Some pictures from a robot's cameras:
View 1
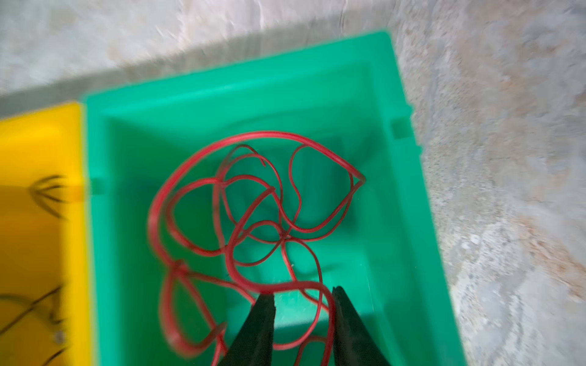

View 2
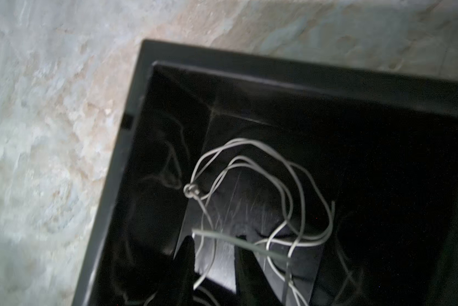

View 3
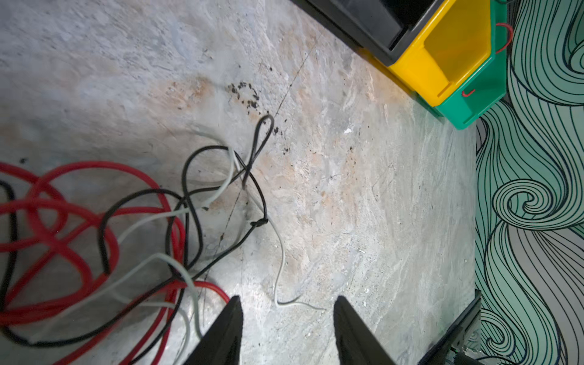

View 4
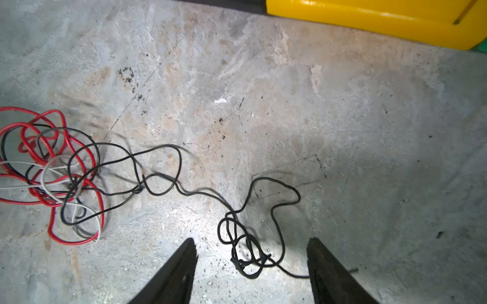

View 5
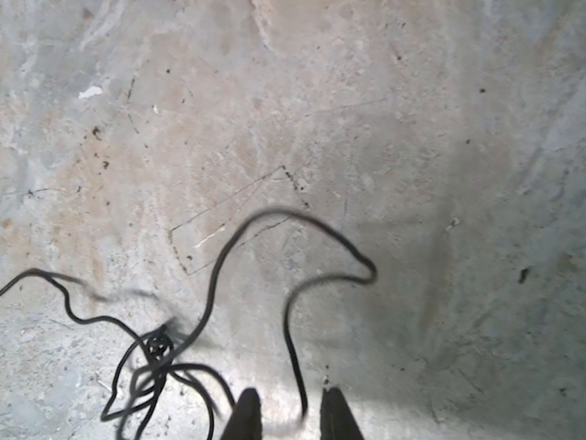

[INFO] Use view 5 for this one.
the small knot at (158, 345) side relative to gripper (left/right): Left.
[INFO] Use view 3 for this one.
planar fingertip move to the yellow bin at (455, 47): Right: 20.6 centimeters, up: 11.8 centimeters.
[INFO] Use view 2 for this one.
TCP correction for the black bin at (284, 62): Right: 2.5 centimeters, up: 8.1 centimeters.
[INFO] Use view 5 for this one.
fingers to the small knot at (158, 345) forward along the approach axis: 4.6 centimeters.
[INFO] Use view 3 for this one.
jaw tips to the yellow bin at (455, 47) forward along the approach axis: 22.8 centimeters.
